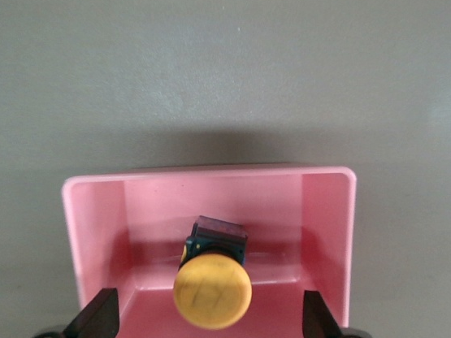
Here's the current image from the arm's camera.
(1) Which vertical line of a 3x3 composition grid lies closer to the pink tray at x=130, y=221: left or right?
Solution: left
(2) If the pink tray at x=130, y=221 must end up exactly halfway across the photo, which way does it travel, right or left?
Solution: right
